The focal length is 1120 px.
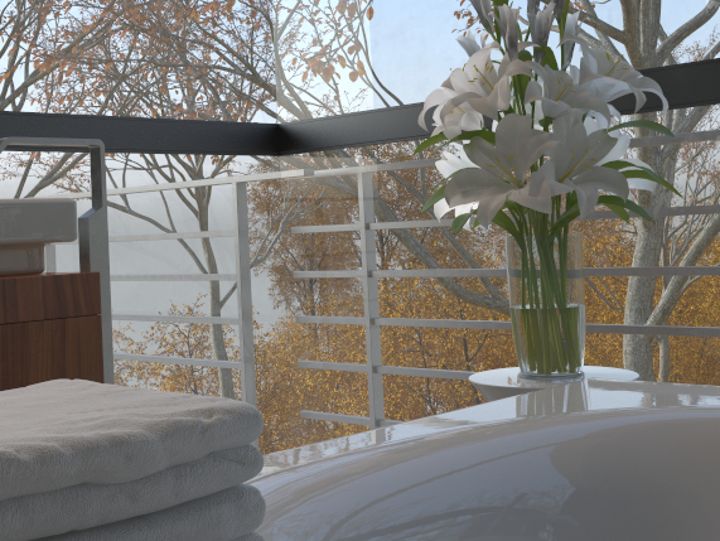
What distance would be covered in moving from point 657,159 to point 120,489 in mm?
14460

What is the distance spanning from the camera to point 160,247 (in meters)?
5.40

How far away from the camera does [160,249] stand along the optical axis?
5.37 metres

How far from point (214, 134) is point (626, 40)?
11.7 meters

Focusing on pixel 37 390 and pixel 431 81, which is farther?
pixel 431 81

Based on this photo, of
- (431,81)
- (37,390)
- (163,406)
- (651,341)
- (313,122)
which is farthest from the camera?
(651,341)

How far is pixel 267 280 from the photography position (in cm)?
581

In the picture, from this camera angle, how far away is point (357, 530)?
1.20m

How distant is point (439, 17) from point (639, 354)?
411 inches

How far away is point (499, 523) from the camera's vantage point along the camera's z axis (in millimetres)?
1357

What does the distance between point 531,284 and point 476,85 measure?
375mm

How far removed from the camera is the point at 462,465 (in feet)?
4.52

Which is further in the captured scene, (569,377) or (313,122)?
(313,122)

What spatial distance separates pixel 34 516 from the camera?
74cm

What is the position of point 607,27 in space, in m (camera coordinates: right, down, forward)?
(2.94, -2.91, 13.42)

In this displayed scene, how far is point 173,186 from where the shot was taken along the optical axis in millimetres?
8035

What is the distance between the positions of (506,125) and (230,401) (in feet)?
3.96

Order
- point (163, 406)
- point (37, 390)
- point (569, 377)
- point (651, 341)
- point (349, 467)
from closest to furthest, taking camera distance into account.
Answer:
point (163, 406)
point (37, 390)
point (349, 467)
point (569, 377)
point (651, 341)

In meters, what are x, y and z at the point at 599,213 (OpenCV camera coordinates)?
(1.40, -0.34, 6.67)

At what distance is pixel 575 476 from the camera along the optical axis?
1.45m

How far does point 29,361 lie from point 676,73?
57.0 inches

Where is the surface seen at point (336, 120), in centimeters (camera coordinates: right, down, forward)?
(-7, -41, 305)

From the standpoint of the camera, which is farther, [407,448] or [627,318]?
[627,318]
